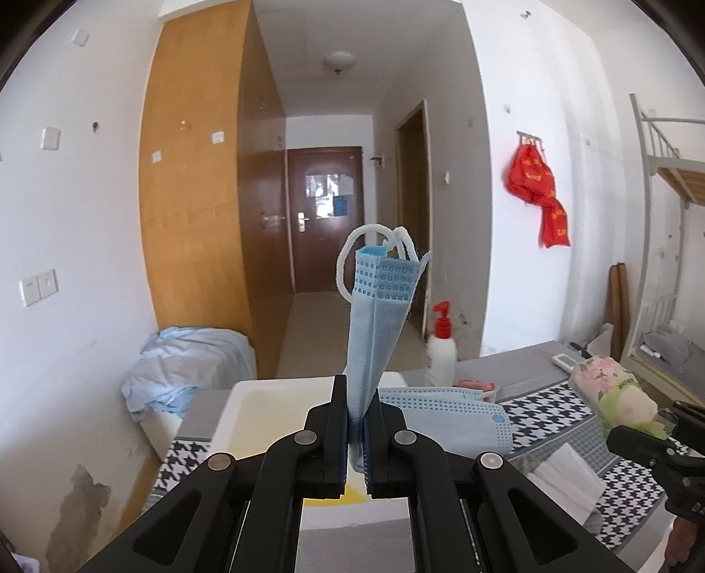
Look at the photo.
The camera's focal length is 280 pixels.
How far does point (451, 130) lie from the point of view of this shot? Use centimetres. 157 centimetres
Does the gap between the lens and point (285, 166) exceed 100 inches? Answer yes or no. Yes
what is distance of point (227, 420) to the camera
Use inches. 8 inches
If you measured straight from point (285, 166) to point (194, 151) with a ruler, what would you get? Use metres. 2.47 metres
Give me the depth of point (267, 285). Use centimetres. 191 centimetres
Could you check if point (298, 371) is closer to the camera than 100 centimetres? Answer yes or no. No
